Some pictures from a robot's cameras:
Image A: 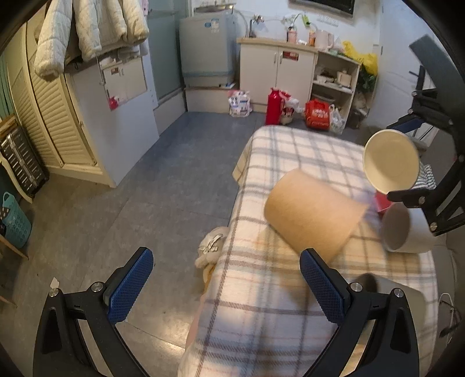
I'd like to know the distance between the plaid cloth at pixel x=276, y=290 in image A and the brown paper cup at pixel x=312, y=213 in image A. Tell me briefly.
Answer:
Roughly 8.7cm in a straight line.
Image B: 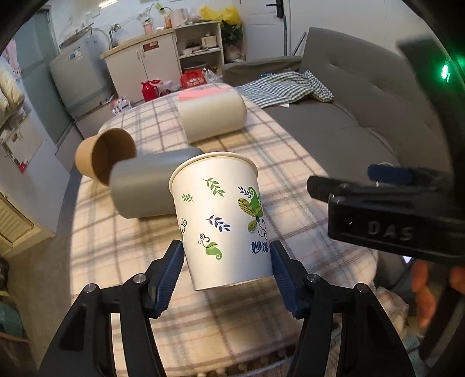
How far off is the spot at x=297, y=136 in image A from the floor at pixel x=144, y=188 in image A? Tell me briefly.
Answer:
89.8cm or so.
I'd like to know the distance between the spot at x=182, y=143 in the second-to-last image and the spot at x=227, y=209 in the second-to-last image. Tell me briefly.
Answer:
roughly 72.4cm
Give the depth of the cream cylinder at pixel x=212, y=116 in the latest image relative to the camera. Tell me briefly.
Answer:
24.0cm, roughly.
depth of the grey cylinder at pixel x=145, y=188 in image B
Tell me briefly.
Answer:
The grey cylinder at pixel x=145, y=188 in image B sits about 16.0cm away.
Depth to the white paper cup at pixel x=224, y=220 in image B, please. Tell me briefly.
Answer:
The depth is 9.6cm.
